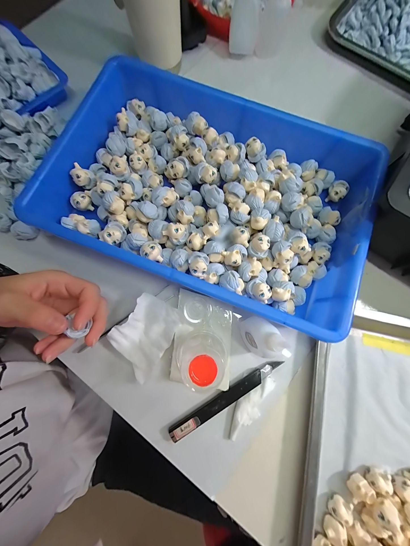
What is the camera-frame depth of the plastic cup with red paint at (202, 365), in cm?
20.6
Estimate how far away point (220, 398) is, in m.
0.226
